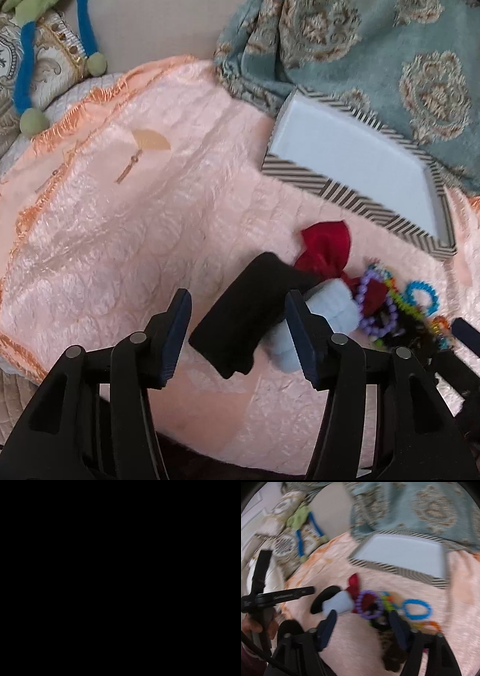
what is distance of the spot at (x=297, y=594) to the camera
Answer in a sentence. The camera is 13.7 centimetres from the spot at (x=297, y=594).
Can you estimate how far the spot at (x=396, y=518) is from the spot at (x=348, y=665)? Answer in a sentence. It's about 56.3 centimetres.
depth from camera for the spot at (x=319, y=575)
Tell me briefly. About 32.5 centimetres from the camera.
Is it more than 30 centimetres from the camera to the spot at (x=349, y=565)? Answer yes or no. Yes.
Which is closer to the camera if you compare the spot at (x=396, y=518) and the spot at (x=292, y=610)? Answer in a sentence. It looks like the spot at (x=292, y=610) is nearer.
